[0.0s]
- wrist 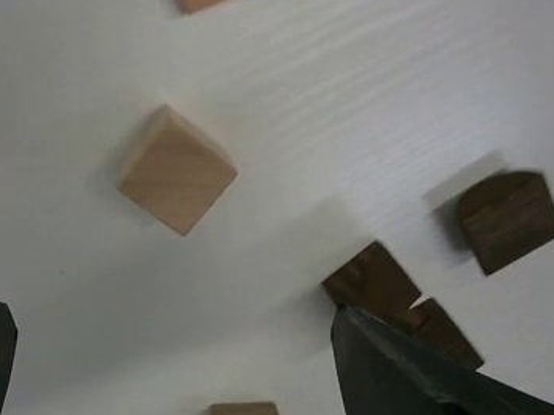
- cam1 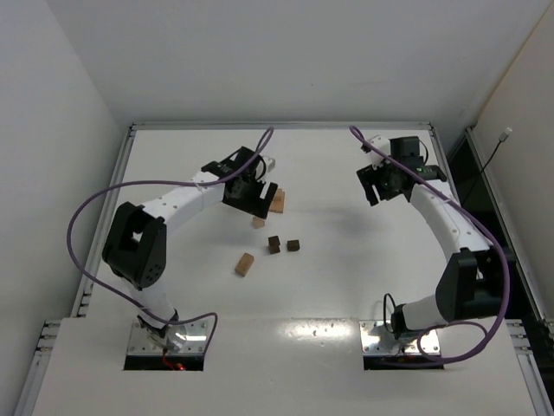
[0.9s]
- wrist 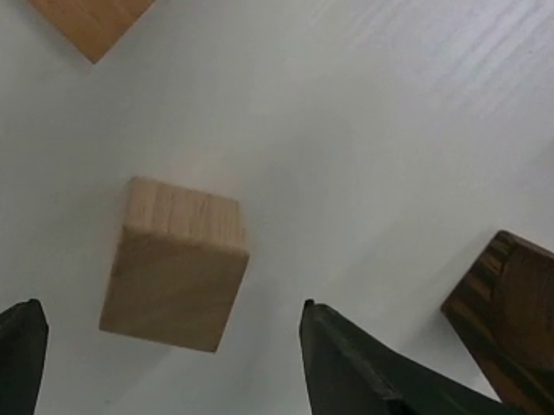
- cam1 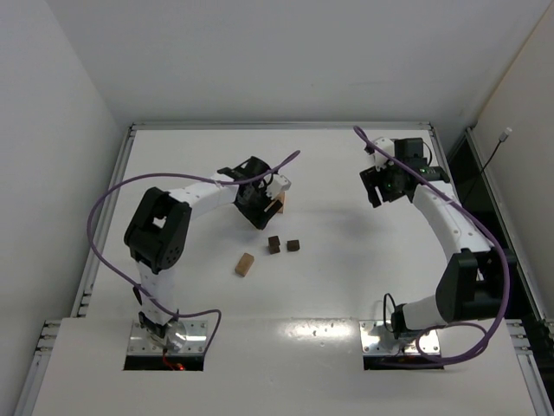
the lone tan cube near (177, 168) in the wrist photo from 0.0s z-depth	8 inches
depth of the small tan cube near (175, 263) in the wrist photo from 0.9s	5 inches
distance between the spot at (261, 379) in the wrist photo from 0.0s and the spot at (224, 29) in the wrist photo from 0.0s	6 inches
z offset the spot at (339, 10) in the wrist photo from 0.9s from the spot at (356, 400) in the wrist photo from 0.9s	2 inches
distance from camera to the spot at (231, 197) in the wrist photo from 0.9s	7 inches
